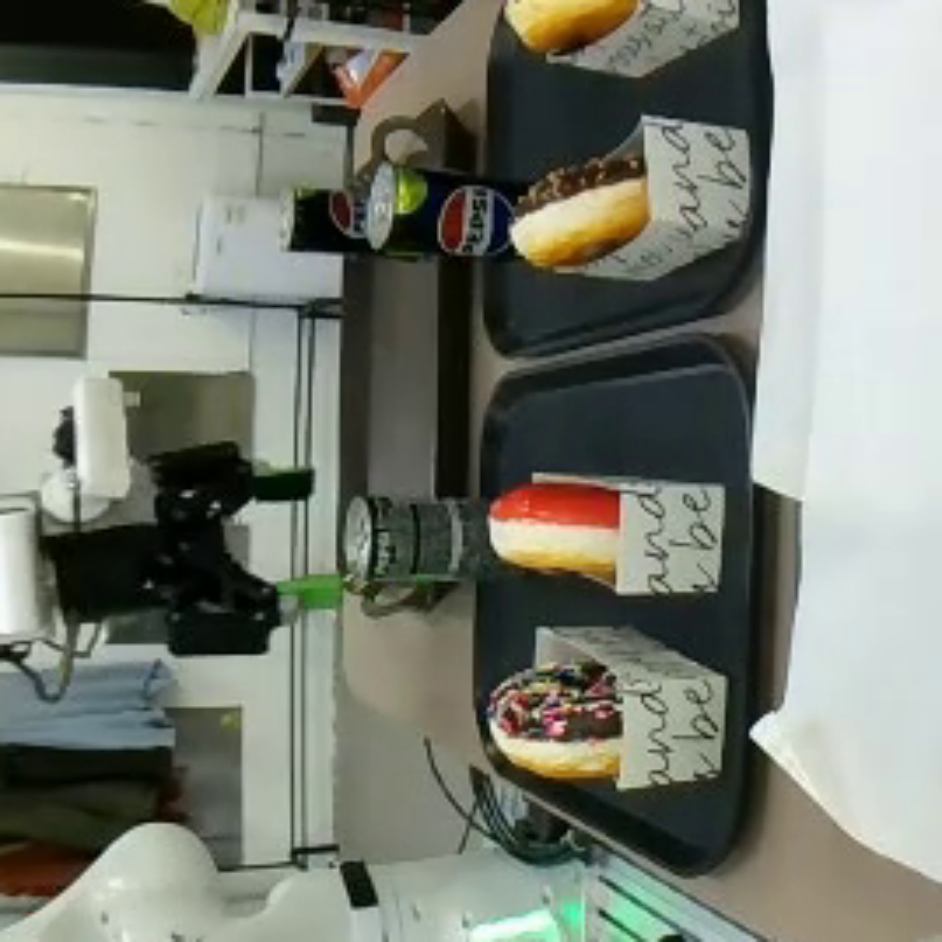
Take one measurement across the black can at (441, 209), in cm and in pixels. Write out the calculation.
True size: about 5.1 cm
Edges: (436, 255), (446, 171)
Size in pixels = sqrt((446 - 436)^2 + (255 - 171)^2) = 85 px
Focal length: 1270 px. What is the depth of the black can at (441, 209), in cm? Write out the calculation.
Depth = focal length * true size / size in pixels = 1270 * 5.1 / 85 = 76.2 cm
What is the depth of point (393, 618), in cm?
105.6
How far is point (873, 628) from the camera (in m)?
0.458
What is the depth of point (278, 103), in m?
4.125
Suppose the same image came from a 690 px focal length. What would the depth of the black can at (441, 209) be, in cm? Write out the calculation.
Depth = focal length * true size / size in pixels = 690 * 5.1 / 85 = 41.4 cm
